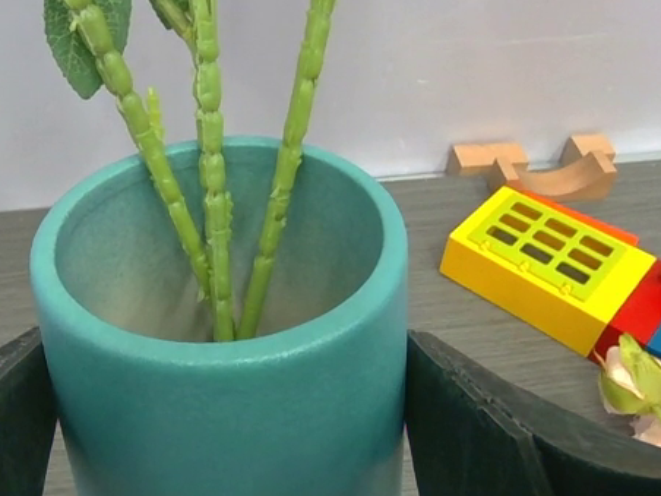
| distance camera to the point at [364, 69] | 17.2in |
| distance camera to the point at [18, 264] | 15.6in |
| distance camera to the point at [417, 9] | 16.3in |
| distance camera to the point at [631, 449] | 3.4in |
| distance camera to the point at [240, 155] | 5.3in |
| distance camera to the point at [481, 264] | 15.0in |
